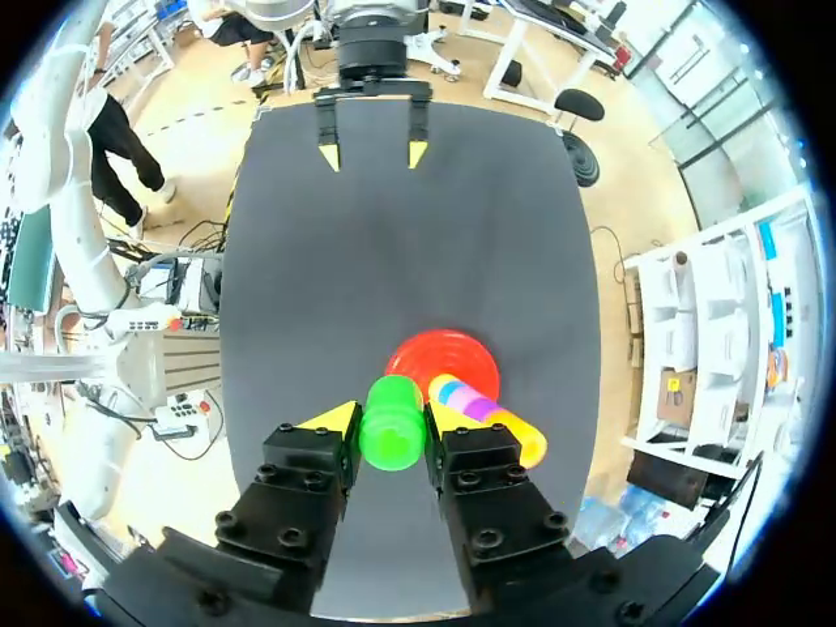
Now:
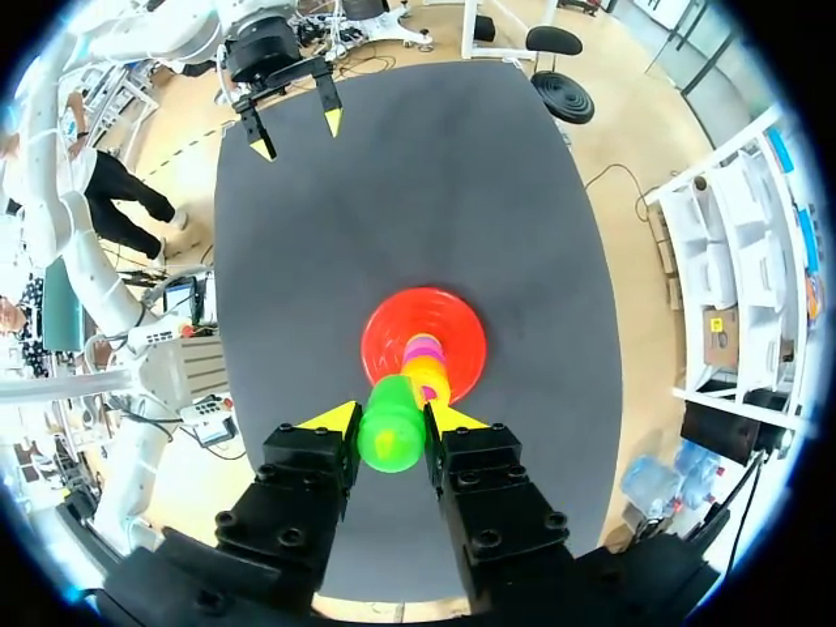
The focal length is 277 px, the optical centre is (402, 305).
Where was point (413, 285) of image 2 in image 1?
[441, 326]
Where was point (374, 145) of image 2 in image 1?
[421, 178]
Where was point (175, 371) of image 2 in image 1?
[153, 365]
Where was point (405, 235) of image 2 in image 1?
[440, 277]
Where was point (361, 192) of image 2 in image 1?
[403, 223]
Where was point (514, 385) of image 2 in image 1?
hidden
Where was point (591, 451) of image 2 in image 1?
[565, 486]
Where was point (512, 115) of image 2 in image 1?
[547, 181]
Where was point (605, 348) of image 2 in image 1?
[589, 400]
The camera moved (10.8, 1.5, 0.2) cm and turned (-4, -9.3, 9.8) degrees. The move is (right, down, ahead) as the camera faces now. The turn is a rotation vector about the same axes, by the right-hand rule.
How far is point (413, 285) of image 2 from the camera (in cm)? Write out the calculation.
In image 1: (441, 326)
Lens distortion: small
With the camera's turn undone = (441, 326) rotated by (4, 9.3, -9.8) degrees = (490, 296)
Disparity in x = 490 − 413 = 77 px
Pixels from centre = 490 − 402 = 88 px
Depth = (focal length × move right − pixels from centre × move ahead) / disparity = (277 × 10.8 − 88 × 0.2) / 77 = (2991.6 − 17.6) / 77 = 2974 / 77 = 38.6 cm
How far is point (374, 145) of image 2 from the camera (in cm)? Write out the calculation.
In image 1: (421, 178)
Lens distortion: too large to triangulate
Estimated depth ≈ 40.8 cm
